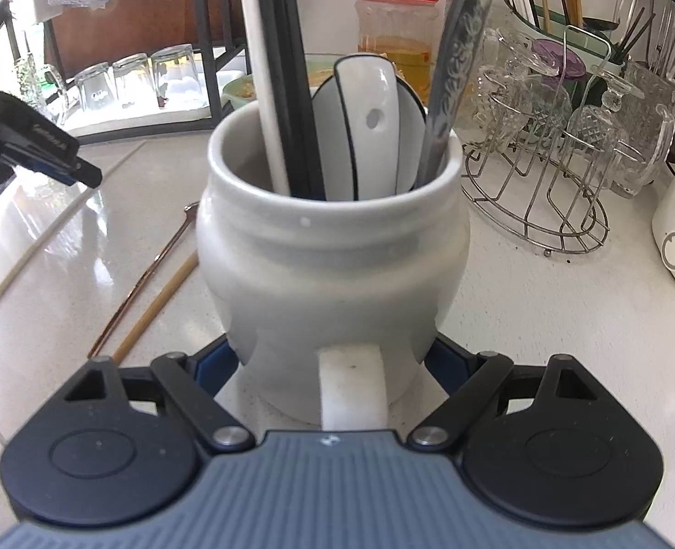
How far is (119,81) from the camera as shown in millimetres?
301

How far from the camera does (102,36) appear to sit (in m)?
0.255

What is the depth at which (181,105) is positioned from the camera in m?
0.305

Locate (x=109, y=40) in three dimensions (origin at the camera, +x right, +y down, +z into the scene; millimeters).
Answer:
(-275, -278, 261)

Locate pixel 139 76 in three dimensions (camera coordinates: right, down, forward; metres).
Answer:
(-0.234, -0.231, 0.297)

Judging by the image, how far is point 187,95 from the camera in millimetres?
300

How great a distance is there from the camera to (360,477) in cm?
4.9

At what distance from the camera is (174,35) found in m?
0.273

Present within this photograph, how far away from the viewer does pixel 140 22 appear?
0.254 metres

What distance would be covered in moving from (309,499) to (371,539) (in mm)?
12

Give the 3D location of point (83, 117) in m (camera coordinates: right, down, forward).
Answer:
(-0.328, -0.198, 0.309)

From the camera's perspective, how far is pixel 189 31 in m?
0.271

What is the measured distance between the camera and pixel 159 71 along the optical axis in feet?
0.956
